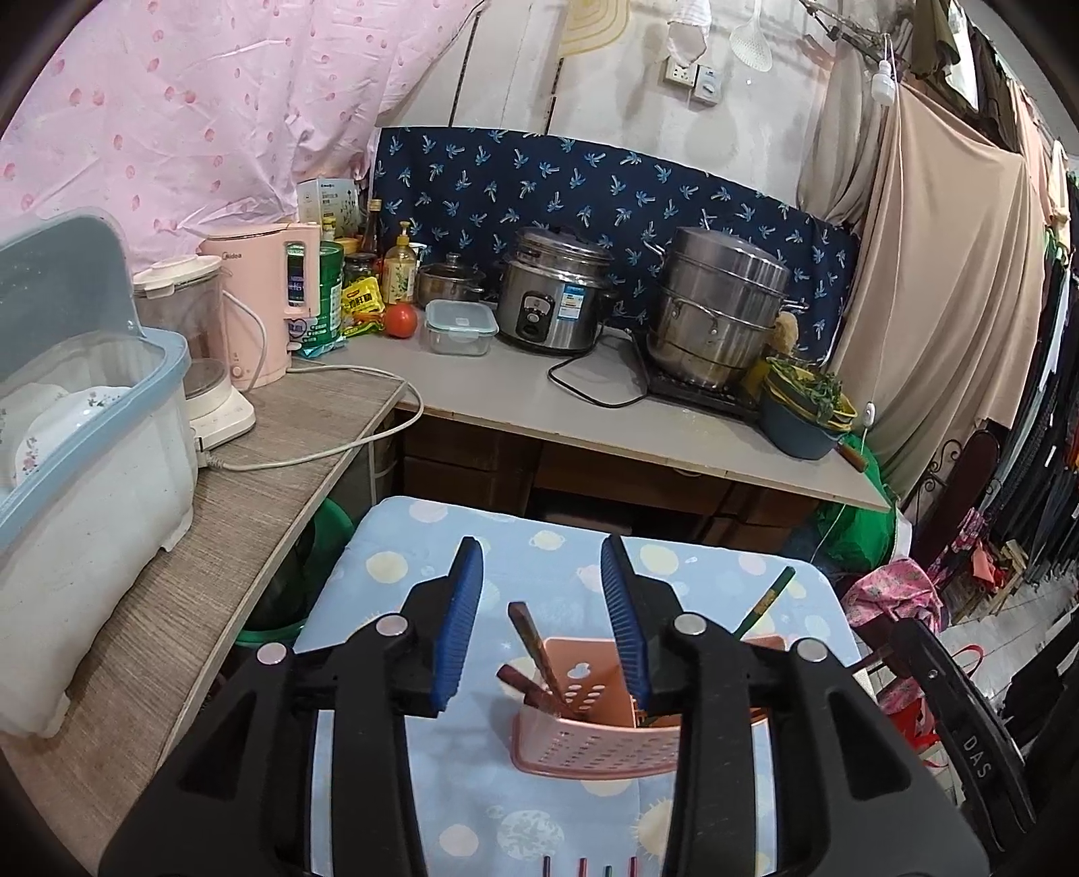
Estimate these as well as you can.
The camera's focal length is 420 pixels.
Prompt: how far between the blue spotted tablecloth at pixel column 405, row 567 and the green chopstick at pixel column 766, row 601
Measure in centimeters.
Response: 36.2 centimeters

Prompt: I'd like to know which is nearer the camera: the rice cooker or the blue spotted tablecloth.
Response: the blue spotted tablecloth

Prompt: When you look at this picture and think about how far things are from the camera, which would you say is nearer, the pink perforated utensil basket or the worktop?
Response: the pink perforated utensil basket

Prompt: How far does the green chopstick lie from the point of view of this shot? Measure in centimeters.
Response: 23.8 centimeters

